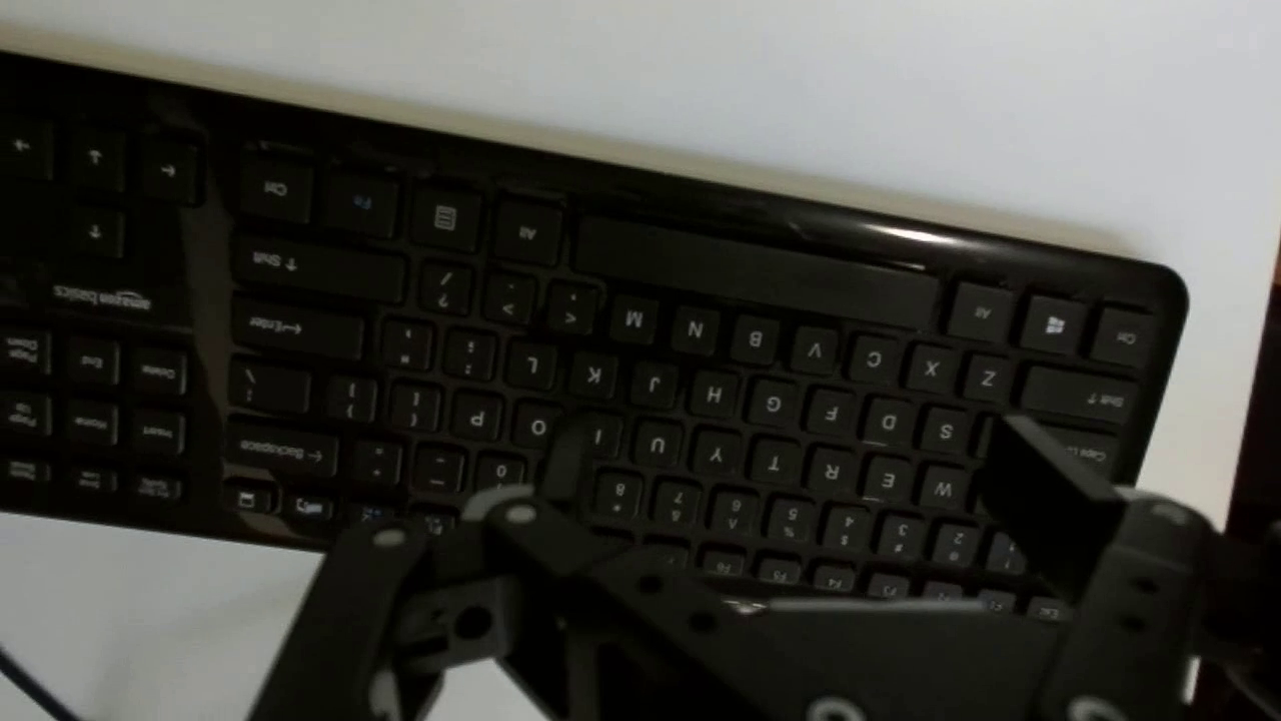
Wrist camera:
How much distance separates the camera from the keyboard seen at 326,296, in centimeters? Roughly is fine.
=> 22 cm
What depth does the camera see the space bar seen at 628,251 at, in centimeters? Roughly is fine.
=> 22 cm
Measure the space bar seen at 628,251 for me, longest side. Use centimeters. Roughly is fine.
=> 11 cm
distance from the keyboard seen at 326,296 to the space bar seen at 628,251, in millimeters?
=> 90 mm
